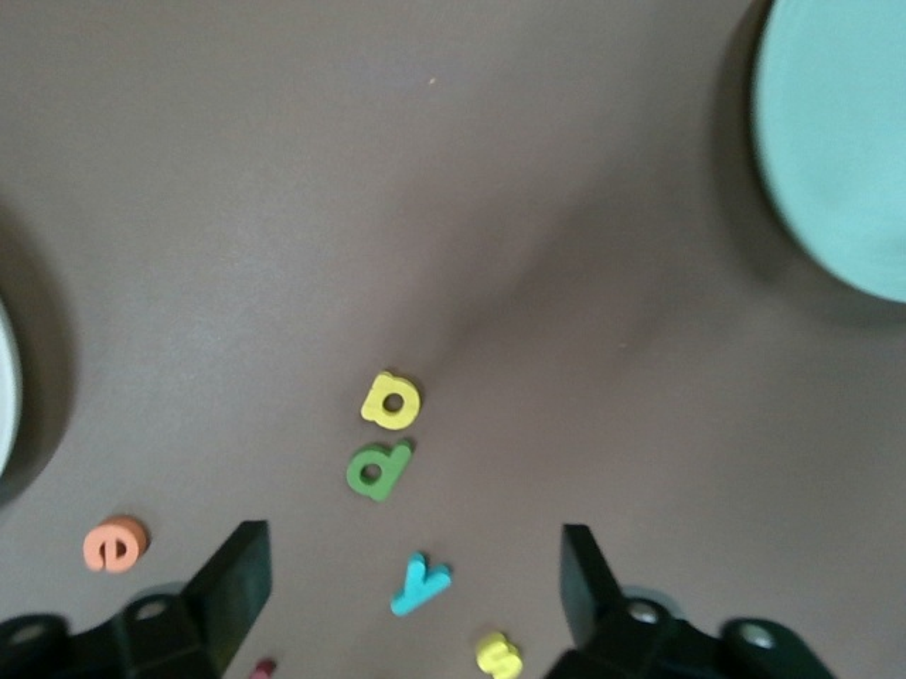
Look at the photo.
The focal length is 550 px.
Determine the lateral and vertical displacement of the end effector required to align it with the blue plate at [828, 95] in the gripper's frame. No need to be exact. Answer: 19 centimetres right; 16 centimetres up
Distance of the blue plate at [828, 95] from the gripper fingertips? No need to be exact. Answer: approx. 27 centimetres
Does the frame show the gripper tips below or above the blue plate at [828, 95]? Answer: below
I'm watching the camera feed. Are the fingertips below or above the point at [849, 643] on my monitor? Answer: above
